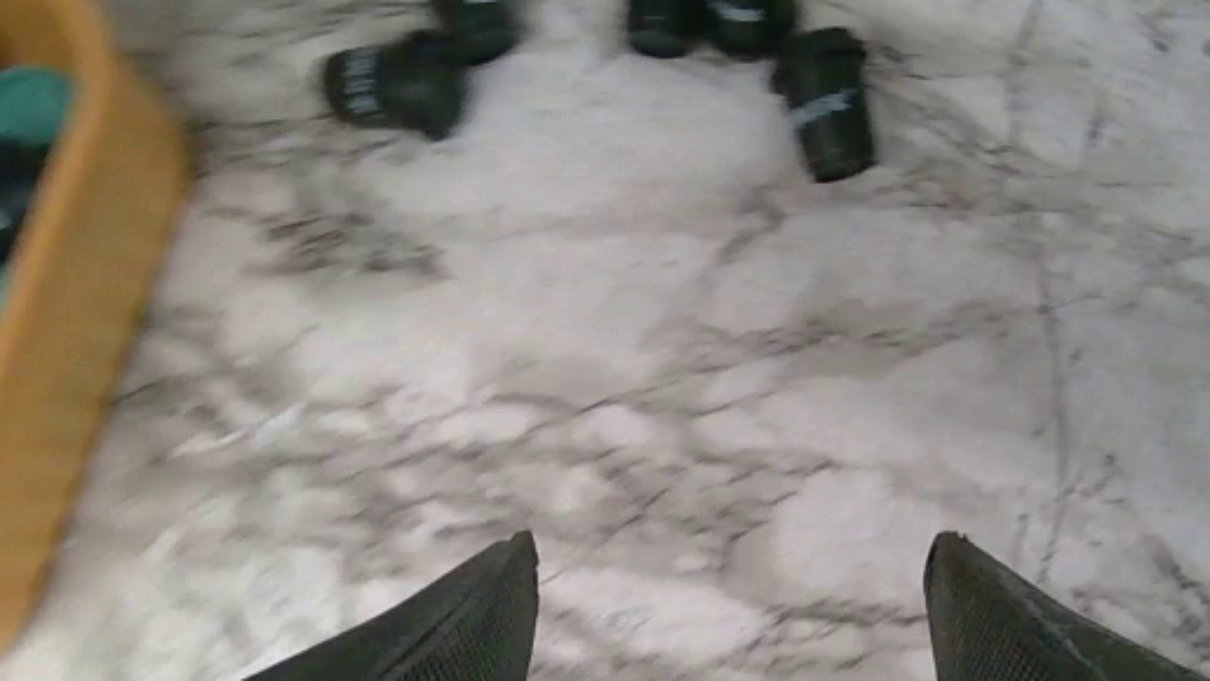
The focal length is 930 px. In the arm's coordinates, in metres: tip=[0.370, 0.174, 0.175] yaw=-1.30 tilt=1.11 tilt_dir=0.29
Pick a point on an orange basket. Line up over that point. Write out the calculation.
Orange basket: pixel (99, 224)
Where the gripper would land: (743, 618)
Error right in the image ≈ -0.198 m
Error up in the image ≈ 0.117 m
Image right, in the arm's axes = (cos(yaw), sin(yaw)) = (cos(-1.30), sin(-1.30)) = (0.267, -0.964)
Image up, in the arm's axes = (-sin(yaw), cos(yaw)) = (0.964, 0.267)
Move = error right × image right + error up × image up = -0.198 × (0.267, -0.964) + 0.117 × (0.964, 0.267) = (0.060, 0.222) m
Goal = tip + move = (0.370, 0.174) + (0.060, 0.222) = (0.430, 0.396) m
Length of the move = √(0.060² + 0.222²) = 0.230 m
Lined up before the move (within 0.02 m)? 0.230 ≥ 0.02, so no
